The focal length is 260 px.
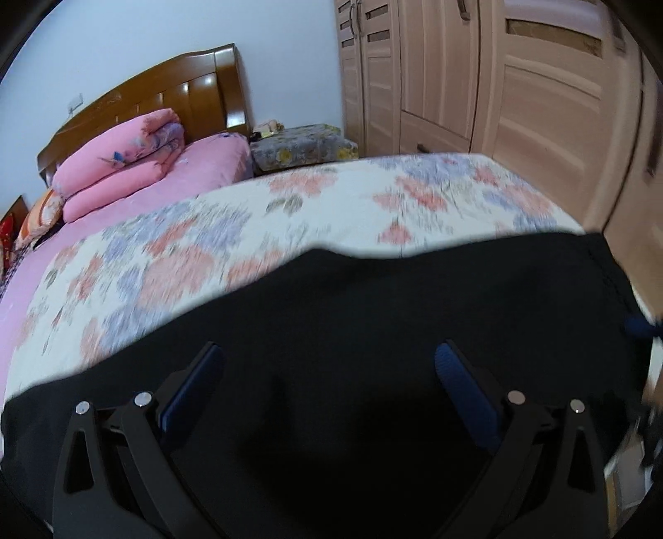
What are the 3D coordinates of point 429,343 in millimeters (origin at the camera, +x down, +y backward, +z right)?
(49, -170, 71)

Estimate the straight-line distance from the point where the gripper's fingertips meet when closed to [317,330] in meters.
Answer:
0.053

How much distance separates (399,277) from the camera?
0.202 meters

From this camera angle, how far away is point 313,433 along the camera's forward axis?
0.136 m

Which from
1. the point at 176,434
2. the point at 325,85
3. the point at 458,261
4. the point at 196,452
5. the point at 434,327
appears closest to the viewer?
the point at 176,434

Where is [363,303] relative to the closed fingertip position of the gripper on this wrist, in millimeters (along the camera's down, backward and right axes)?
(-14, -63, 25)

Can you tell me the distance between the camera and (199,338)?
187 millimetres

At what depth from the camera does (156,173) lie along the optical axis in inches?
31.74

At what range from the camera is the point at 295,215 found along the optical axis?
0.329m

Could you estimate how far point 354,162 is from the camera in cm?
44.8

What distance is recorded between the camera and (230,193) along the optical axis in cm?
40.5

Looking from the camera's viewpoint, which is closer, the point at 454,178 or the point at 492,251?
the point at 492,251

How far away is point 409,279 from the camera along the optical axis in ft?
0.658

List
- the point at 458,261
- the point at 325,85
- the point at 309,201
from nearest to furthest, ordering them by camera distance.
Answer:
1. the point at 458,261
2. the point at 309,201
3. the point at 325,85

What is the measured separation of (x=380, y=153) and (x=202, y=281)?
3.545ft

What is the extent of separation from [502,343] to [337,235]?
205 millimetres

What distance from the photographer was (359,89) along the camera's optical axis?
1.053 m

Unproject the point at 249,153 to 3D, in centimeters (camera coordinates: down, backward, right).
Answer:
(-60.8, -112.5, -40.4)

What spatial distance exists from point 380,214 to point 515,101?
42.3cm

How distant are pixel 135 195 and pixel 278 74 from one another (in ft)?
3.545

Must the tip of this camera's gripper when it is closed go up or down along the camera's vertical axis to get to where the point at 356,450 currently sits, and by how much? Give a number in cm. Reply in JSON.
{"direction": "down", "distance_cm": 6.9}

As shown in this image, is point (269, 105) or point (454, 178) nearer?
point (454, 178)

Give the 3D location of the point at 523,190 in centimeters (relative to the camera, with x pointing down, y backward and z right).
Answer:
(-16.0, -36.4, 36.5)

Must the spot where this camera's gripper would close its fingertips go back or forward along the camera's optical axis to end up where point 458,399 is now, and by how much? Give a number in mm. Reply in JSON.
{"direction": "back", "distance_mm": 46}

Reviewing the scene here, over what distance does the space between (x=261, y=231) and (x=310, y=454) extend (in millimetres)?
257

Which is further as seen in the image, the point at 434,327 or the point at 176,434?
the point at 434,327

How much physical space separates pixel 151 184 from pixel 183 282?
34.53 inches
